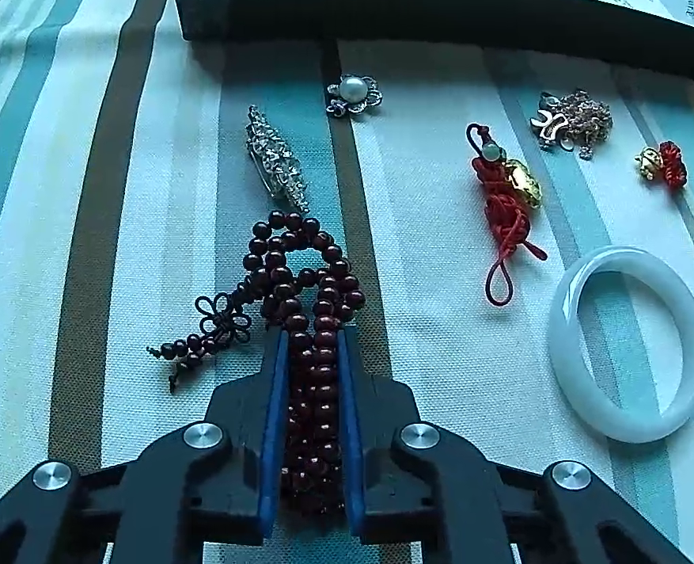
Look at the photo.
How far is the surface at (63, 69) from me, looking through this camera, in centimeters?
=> 17.2 cm
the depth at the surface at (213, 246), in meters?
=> 0.145 m
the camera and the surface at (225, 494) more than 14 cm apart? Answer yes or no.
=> No
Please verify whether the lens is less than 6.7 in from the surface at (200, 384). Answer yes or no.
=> Yes
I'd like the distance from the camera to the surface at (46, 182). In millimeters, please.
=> 147 mm
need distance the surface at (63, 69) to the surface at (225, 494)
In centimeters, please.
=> 19.2 cm
